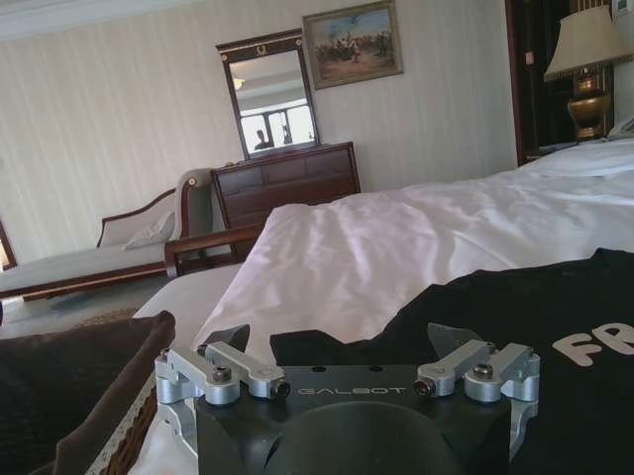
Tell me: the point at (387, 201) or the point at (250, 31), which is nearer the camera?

The point at (387, 201).

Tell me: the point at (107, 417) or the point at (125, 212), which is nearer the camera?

The point at (107, 417).

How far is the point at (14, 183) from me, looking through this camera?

About 3.35 m.

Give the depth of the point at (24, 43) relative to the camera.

About 3.14 m.

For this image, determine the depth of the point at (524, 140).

About 3.40 m.

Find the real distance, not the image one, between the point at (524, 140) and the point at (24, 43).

About 4.25 m.

